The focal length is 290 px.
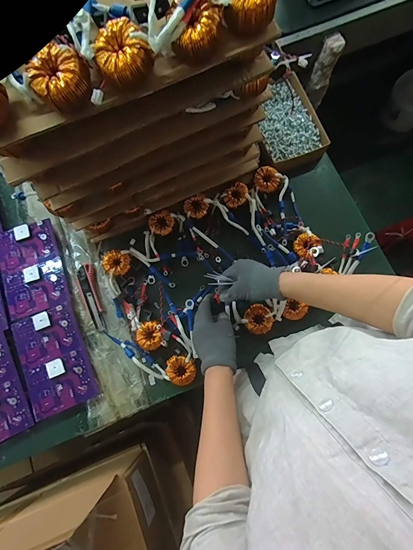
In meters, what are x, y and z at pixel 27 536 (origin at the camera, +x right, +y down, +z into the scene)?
(-0.257, 0.377, 0.416)

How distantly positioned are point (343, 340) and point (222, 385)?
0.657 feet

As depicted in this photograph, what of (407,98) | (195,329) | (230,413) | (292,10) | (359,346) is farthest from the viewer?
(407,98)

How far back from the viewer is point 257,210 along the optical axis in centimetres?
64.3

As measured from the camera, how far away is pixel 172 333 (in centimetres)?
56.6

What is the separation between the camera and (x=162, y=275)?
0.61 metres

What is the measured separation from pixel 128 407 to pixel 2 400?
0.25 m

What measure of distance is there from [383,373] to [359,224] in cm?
46.4

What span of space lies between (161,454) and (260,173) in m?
0.78

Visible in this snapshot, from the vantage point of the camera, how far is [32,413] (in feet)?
1.86

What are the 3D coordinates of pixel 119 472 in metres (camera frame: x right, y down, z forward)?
(-0.161, 0.367, 0.538)

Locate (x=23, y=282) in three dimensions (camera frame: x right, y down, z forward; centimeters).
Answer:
(-38.5, 1.5, 61.0)

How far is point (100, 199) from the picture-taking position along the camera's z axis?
1.683ft

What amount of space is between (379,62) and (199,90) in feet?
4.28

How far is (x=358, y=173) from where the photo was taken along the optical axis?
1.61m

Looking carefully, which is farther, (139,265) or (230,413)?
(139,265)

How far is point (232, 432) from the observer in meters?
0.41

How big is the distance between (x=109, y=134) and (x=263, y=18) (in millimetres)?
229

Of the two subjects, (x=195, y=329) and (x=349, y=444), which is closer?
(x=349, y=444)

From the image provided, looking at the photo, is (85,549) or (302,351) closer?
(302,351)

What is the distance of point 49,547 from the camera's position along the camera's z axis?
0.36 metres

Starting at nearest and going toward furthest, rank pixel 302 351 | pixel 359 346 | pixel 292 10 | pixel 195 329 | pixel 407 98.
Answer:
pixel 359 346, pixel 302 351, pixel 195 329, pixel 292 10, pixel 407 98

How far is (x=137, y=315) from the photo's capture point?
0.60m
